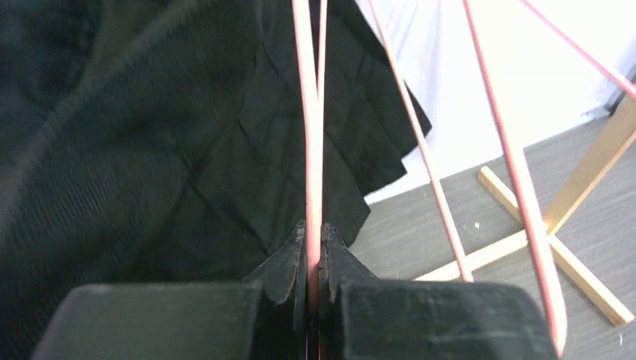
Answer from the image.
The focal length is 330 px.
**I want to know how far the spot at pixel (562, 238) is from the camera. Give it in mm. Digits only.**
485

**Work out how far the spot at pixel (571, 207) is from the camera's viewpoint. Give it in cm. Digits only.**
40.8

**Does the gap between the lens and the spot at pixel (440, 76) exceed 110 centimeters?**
No.

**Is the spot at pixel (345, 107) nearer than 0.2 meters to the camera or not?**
No.

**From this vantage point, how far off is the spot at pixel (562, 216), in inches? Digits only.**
16.7

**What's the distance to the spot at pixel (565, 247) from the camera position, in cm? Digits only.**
47.6

